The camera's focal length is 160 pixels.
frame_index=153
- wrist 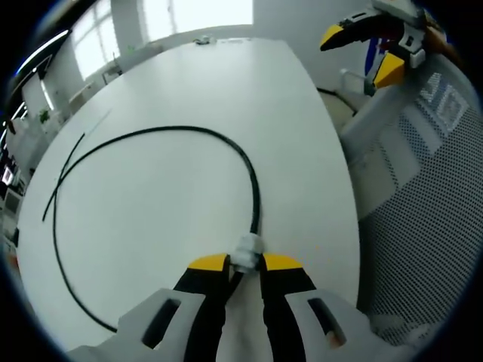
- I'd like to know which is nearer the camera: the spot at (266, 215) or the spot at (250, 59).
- The spot at (266, 215)
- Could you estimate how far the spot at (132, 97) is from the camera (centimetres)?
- 35.1 cm
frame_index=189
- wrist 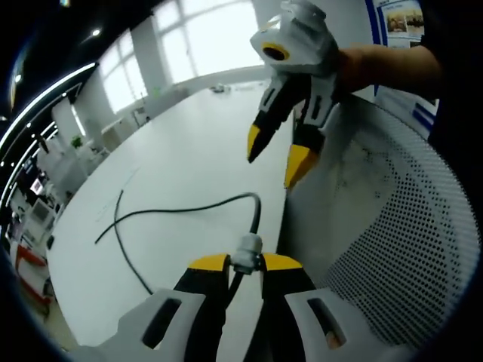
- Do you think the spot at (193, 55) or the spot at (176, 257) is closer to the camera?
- The spot at (176, 257)
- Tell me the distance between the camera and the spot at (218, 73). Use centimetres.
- 200.0 cm
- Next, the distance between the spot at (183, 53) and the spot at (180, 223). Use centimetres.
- 275.7 cm
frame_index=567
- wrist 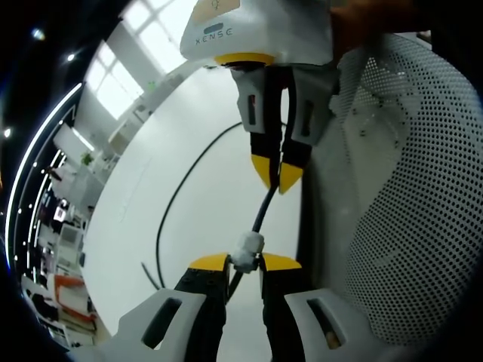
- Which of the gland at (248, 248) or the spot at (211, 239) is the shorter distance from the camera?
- The gland at (248, 248)
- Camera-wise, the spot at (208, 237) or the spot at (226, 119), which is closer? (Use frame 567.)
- The spot at (208, 237)
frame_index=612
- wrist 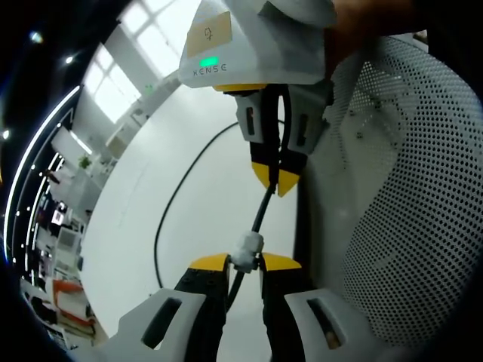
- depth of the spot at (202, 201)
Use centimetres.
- 32.6 cm
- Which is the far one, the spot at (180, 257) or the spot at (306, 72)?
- The spot at (180, 257)
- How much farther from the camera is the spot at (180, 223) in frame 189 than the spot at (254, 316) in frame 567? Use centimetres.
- 16.2 cm
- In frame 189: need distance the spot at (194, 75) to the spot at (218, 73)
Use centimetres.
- 42.7 cm
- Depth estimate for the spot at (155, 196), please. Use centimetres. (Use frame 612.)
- 41.4 cm
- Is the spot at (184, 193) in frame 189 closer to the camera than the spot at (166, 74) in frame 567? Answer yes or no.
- Yes
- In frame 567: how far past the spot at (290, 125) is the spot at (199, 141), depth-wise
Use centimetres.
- 34.8 cm
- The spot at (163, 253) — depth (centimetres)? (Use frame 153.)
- 13.1 cm
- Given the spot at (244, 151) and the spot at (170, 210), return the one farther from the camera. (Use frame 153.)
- The spot at (244, 151)
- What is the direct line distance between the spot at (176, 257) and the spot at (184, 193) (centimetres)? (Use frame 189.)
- 17.8 cm
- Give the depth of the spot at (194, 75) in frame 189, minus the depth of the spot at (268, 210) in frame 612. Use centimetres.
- 183.5 cm
